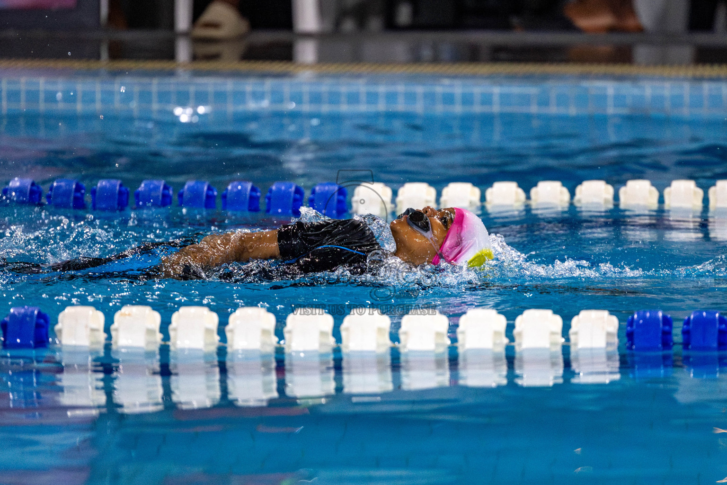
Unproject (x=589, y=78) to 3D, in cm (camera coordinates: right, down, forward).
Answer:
(193, -140, 1446)

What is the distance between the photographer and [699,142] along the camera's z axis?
1280 cm

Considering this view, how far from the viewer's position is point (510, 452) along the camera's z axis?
4.63 metres

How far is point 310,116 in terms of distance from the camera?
14.3 m

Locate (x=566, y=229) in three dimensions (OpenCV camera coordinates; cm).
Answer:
(109, -7, 909)

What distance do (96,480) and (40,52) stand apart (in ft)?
41.9

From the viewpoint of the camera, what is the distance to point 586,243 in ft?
28.2

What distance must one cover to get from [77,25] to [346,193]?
993 cm

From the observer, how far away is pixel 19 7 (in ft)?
60.3

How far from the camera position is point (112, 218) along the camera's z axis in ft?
30.7

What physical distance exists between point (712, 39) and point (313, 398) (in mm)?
13943

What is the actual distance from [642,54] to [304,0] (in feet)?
15.3

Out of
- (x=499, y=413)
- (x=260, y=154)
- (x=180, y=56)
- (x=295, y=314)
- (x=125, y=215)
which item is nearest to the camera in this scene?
(x=499, y=413)

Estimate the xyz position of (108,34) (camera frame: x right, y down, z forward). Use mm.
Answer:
(-2861, -2325, 18984)

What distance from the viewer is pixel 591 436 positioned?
4773 millimetres

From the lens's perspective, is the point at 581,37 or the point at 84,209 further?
the point at 581,37

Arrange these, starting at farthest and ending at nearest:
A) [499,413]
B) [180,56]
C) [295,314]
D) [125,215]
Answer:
[180,56]
[125,215]
[295,314]
[499,413]

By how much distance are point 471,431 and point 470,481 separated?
17.4 inches

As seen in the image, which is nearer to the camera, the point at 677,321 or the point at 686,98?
the point at 677,321

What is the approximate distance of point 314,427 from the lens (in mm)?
4836

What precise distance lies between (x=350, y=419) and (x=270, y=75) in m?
9.99

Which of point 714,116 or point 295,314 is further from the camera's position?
point 714,116

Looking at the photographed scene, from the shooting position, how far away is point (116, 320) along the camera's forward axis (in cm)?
603
